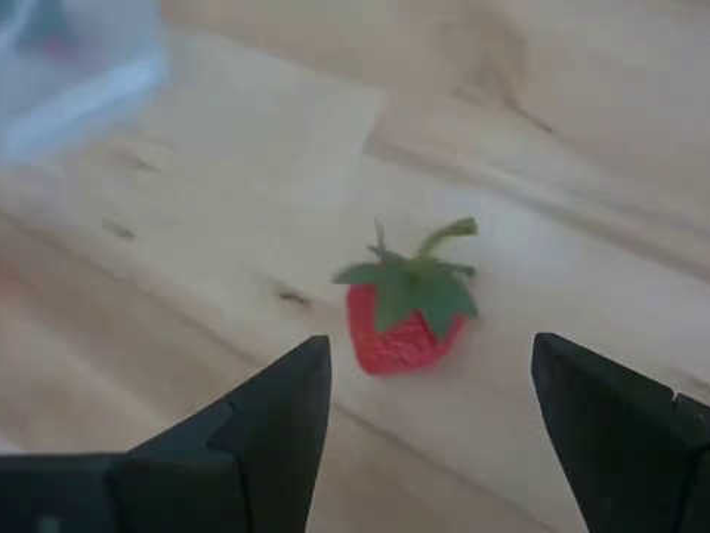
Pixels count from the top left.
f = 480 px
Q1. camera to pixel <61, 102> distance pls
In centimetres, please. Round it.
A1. 21 cm, roughly.

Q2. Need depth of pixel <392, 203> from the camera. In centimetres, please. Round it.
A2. Looks like 15 cm.

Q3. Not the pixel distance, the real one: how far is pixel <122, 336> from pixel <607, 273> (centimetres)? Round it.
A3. Roughly 17 cm in a straight line.

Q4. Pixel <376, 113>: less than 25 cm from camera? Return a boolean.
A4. True

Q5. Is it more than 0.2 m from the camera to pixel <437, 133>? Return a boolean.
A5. False

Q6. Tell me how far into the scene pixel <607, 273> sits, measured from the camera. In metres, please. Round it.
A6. Estimated at 0.13 m.

